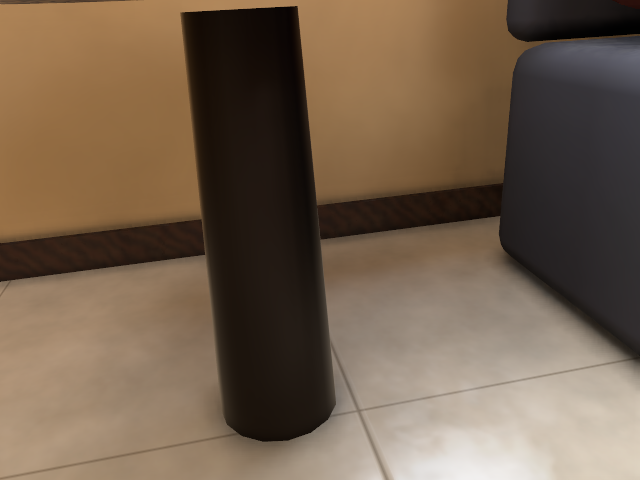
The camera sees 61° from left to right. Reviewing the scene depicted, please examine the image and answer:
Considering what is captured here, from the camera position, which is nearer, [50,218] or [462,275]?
[462,275]

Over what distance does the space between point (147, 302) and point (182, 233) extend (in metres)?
0.21

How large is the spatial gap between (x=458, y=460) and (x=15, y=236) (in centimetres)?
97.8

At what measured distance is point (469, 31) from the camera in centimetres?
116.8

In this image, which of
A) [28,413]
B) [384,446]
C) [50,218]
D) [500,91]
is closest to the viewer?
[384,446]

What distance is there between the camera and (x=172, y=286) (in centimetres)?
108.1

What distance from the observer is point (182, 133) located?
112.3 cm

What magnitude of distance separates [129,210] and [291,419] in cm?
67.9

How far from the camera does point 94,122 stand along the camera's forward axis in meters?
1.08

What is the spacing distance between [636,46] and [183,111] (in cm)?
80.9

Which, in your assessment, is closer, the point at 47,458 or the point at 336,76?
the point at 47,458

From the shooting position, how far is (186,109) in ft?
3.63

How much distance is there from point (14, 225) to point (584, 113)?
42.79 inches

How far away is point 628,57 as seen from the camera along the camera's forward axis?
738mm

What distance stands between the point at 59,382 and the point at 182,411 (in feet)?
0.71

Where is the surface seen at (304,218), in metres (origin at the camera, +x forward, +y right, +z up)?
(0.601, -0.017, 0.024)

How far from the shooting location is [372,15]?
111.3 cm

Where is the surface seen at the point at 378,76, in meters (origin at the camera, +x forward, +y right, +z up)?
(1.163, 0.126, 0.352)

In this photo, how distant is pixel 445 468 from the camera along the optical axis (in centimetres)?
62.7

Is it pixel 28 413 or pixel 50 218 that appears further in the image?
pixel 50 218

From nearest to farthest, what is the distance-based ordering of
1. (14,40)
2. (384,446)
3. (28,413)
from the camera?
1. (384,446)
2. (28,413)
3. (14,40)

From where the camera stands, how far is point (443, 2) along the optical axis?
3.717 feet

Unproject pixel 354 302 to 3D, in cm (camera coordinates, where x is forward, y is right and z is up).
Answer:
(98.6, 6.3, -11.4)
